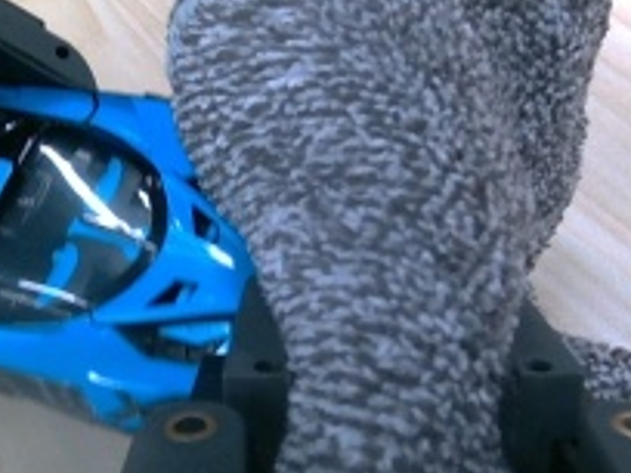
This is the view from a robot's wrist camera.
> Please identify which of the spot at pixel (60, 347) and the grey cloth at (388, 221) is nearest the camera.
the grey cloth at (388, 221)
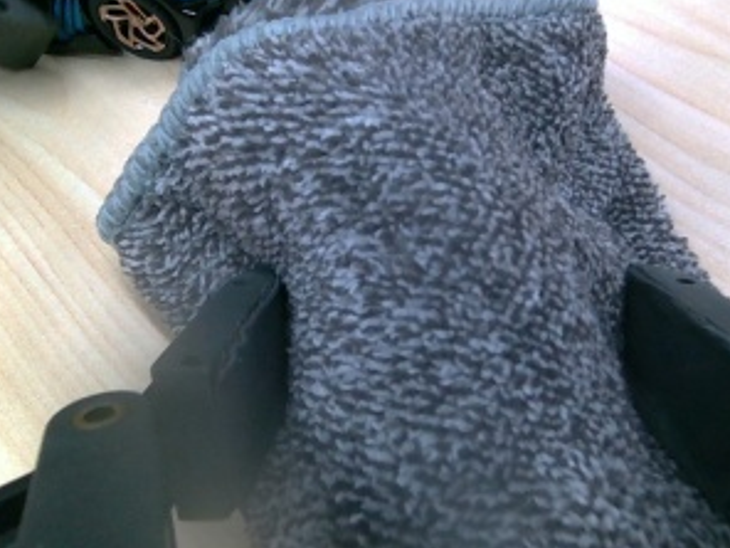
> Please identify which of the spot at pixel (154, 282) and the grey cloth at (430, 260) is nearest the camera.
the grey cloth at (430, 260)
